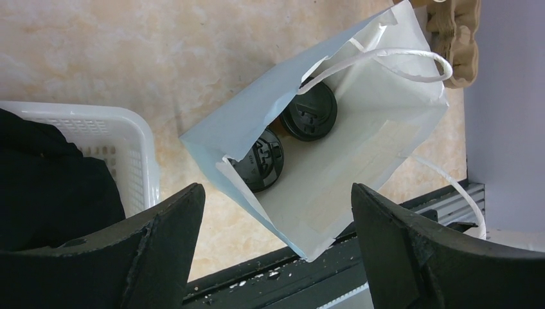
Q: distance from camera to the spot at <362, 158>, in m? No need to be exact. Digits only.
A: 0.29
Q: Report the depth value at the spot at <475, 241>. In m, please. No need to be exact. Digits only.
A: 0.07
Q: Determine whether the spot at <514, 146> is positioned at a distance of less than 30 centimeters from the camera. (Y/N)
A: N.
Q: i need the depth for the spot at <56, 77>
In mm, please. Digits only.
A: 353
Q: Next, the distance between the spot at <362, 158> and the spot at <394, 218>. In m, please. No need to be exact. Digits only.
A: 0.20
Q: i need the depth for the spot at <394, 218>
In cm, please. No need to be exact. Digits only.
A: 10
